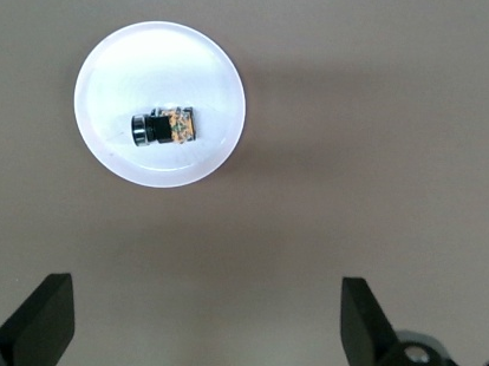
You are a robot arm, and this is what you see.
* **width of the white plate in scene:** 185 mm
* **the white plate depth estimate:** 501 mm
